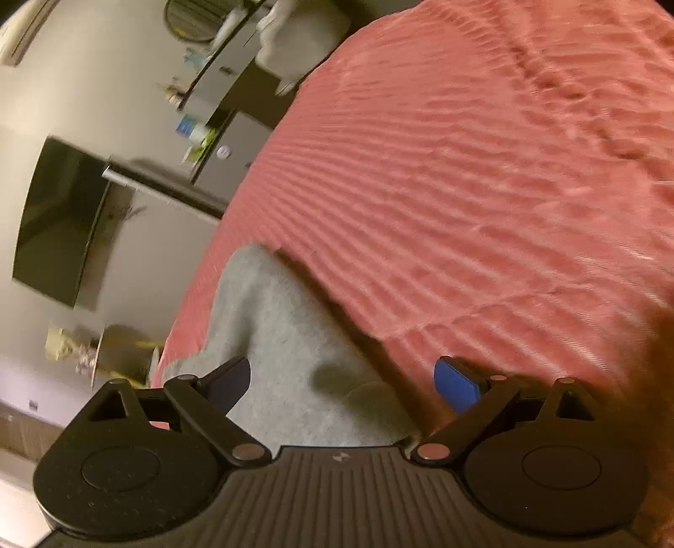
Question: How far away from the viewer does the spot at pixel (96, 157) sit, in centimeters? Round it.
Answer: I'd say 125 cm.

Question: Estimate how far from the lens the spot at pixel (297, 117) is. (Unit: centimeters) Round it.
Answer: The depth is 46 cm.

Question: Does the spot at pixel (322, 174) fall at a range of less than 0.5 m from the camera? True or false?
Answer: True

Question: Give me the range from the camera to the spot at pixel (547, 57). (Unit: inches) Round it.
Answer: Around 6 in.

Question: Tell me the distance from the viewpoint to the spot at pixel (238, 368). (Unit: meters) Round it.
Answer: 0.12 m.

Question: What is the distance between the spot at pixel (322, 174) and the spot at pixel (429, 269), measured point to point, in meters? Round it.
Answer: About 0.19 m apart.

